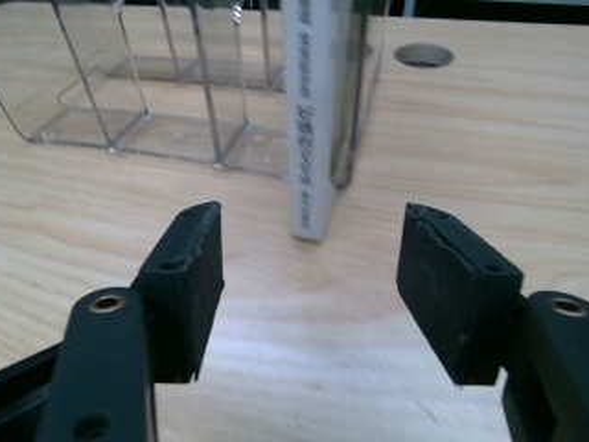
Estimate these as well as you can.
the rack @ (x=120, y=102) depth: 10.3 in.
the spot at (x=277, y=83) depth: 12.6 in.
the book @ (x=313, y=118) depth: 6.1 in.
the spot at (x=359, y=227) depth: 8.4 in.
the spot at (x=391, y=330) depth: 6.8 in.
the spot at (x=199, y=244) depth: 3.2 in.
